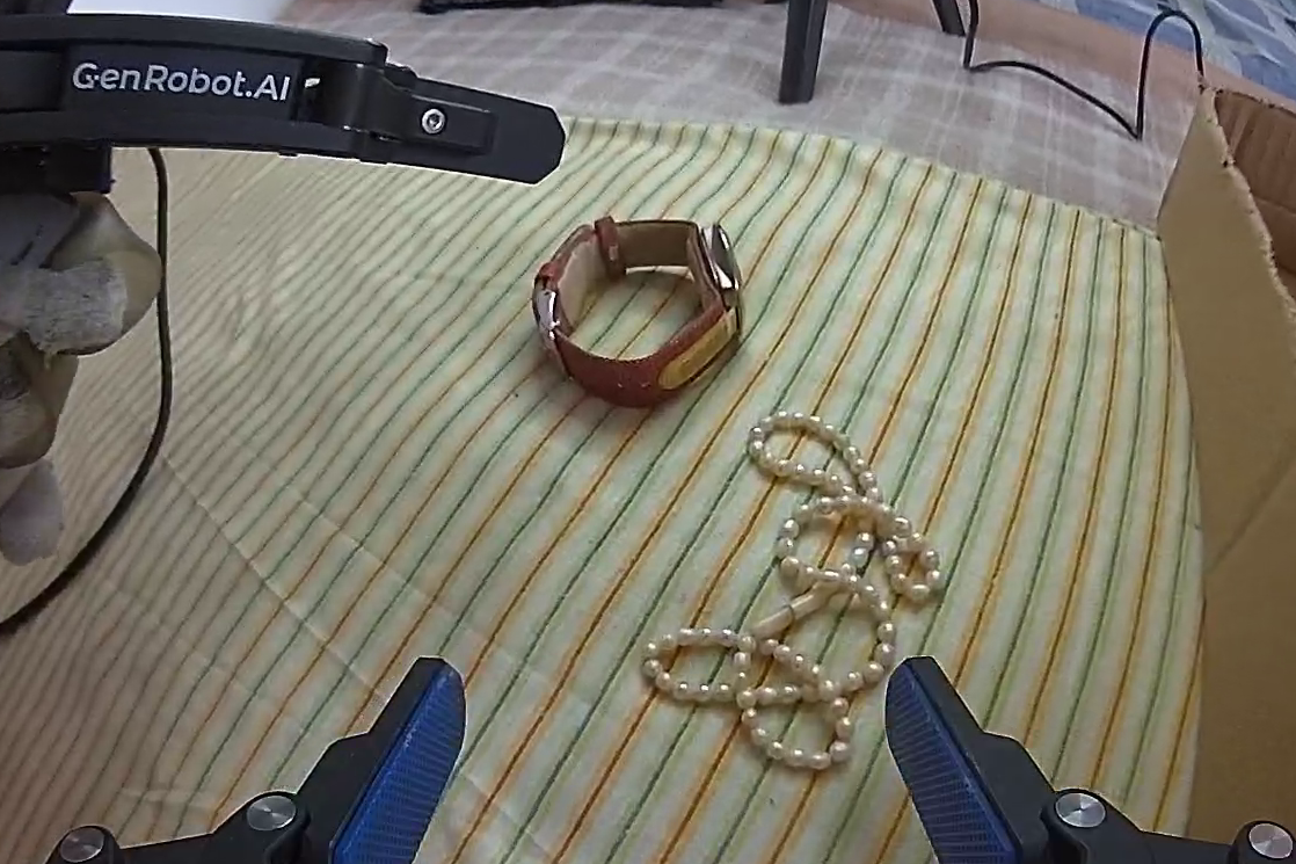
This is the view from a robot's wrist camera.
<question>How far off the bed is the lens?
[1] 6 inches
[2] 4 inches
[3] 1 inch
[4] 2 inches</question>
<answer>[1] 6 inches</answer>
